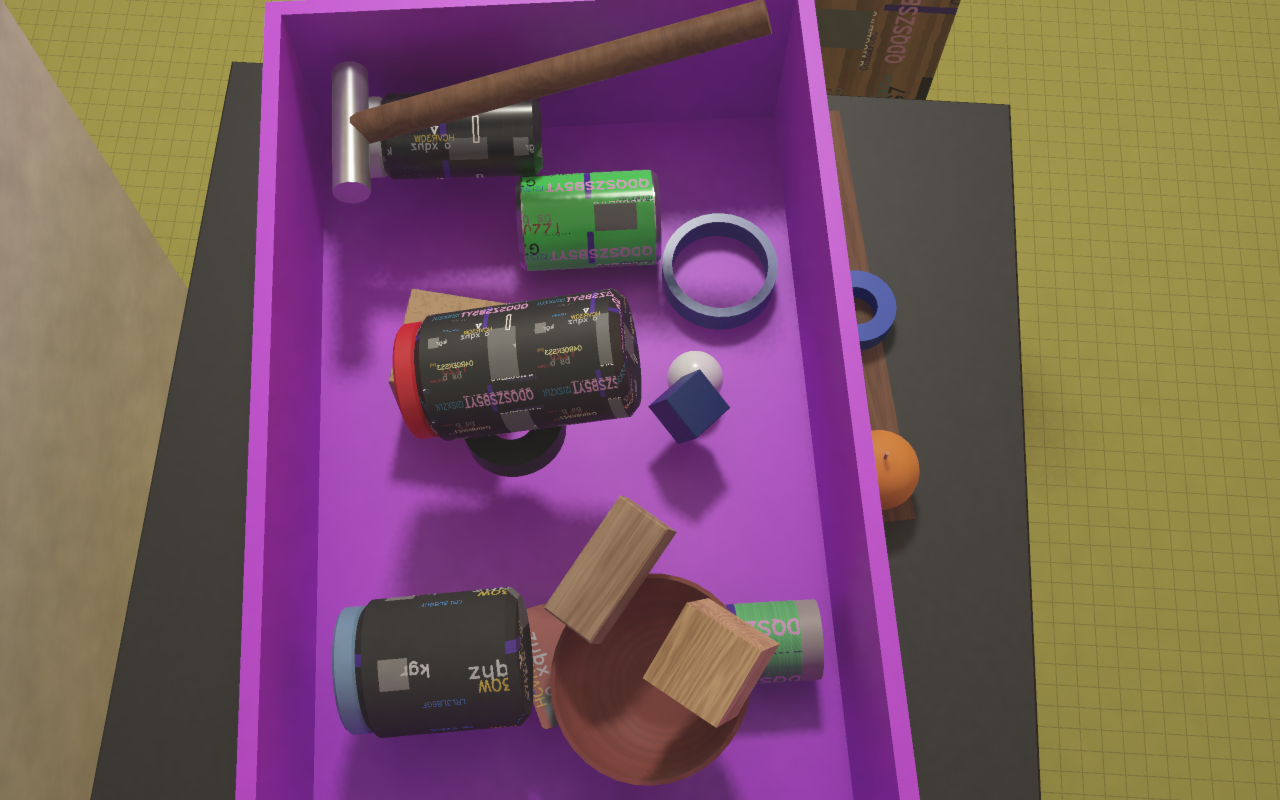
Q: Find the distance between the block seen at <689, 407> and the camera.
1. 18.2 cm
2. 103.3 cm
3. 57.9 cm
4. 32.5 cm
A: 2
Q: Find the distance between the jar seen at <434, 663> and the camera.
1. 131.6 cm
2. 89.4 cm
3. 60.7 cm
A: 2
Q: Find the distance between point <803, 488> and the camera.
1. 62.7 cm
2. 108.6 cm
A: 2
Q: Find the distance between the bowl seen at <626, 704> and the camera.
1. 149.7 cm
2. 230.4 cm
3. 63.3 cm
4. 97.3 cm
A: 4
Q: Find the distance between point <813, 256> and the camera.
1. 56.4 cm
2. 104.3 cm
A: 2
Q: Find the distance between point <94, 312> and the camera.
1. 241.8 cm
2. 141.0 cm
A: 2
